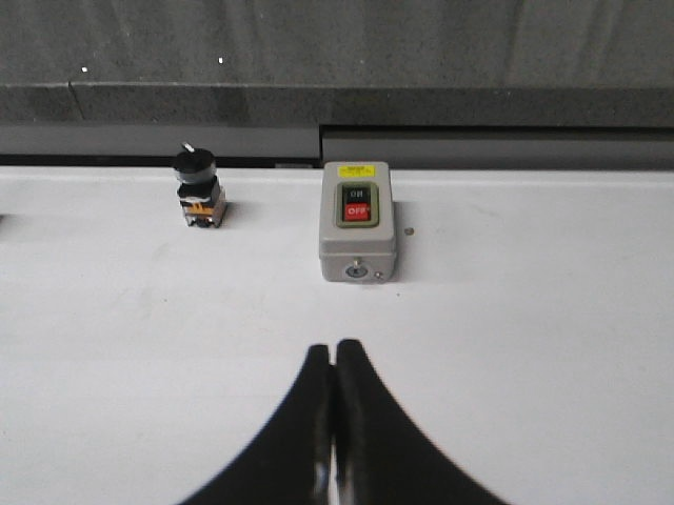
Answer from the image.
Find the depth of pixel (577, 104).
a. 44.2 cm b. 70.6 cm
a
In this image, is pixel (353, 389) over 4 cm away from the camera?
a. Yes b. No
a
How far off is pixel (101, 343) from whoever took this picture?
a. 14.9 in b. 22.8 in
a
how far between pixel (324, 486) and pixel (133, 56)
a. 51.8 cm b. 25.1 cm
a
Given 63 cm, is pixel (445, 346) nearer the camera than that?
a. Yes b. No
a
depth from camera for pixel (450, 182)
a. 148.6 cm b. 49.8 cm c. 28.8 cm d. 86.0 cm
b
